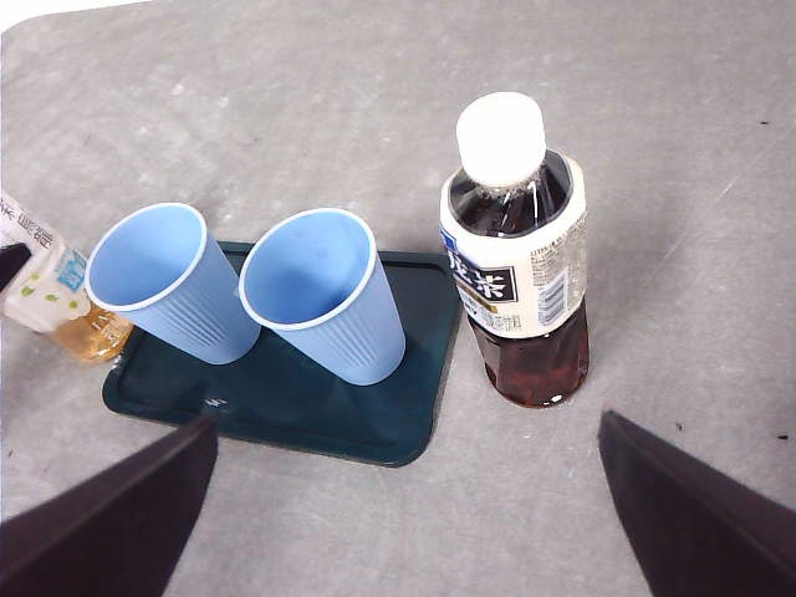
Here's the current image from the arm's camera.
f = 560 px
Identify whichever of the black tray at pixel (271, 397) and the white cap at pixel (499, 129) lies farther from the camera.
The black tray lies farther out.
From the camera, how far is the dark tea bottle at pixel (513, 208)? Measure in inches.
Its depth is about 8 inches.
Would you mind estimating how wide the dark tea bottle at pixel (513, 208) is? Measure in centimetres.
6 centimetres, roughly.
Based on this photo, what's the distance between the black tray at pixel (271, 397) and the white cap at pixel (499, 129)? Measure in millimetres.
My estimate is 273 millimetres.
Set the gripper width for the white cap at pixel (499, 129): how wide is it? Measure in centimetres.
That'd be about 3 centimetres.
